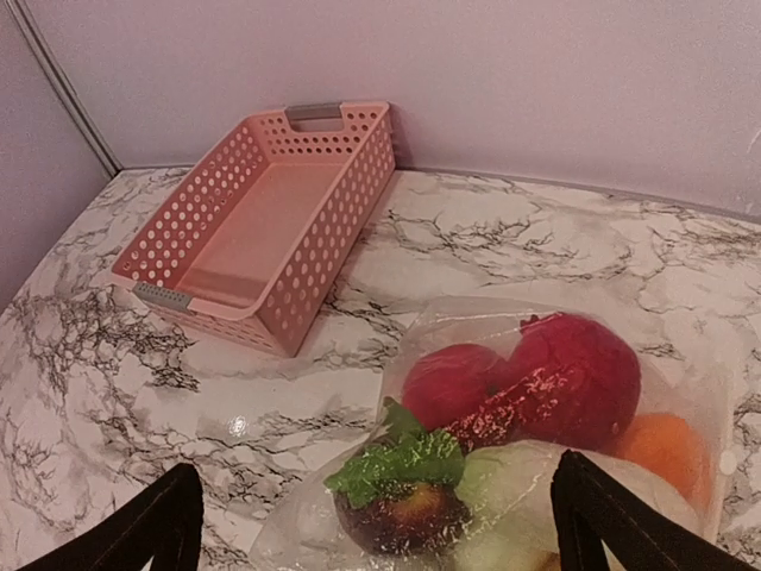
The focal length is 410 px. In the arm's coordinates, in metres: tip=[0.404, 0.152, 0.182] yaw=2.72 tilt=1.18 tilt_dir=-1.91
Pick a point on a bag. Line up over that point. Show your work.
Bag: at (497, 386)
Going straight down, the gripper lands at: (417, 529)
Offset right in the image ≈ 0.045 m
Offset up in the image ≈ 0.066 m
Image right, in the arm's axes = (cos(yaw), sin(yaw)) = (cos(2.72), sin(2.72)) = (-0.912, 0.409)
Image up, in the arm's axes = (-sin(yaw), cos(yaw)) = (-0.409, -0.912)
Move = offset right × image right + offset up × image up = 0.045 × (-0.912, 0.409) + 0.066 × (-0.409, -0.912) = (-0.068, -0.042) m
Goal = tip + move = (0.404, 0.152) + (-0.068, -0.042) = (0.336, 0.110) m
Length of the move = √((-0.068)² + (-0.042)²) = 0.080 m
Lined up to begin with (within 0.02 m)? 0.080 ≥ 0.02, so no
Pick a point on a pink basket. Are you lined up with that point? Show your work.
Pink basket: at (236, 261)
Going straight down, the gripper lands at: (417, 529)
Offset right in the image ≈ -0.189 m
Offset up in the image ≈ 0.285 m
Image right, in the arm's axes = (cos(yaw), sin(yaw)) = (cos(2.72), sin(2.72)) = (-0.912, 0.409)
Image up, in the arm's axes = (-sin(yaw), cos(yaw)) = (-0.409, -0.912)
Move = offset right × image right + offset up × image up = -0.189 × (-0.912, 0.409) + 0.285 × (-0.409, -0.912) = (0.056, -0.337) m
Goal = tip + move = (0.404, 0.152) + (0.056, -0.337) = (0.460, -0.185) m
Length of the move = √(0.056² + (-0.337)²) = 0.342 m
Lined up (within 0.02 m)? 0.342 ≥ 0.02, so no
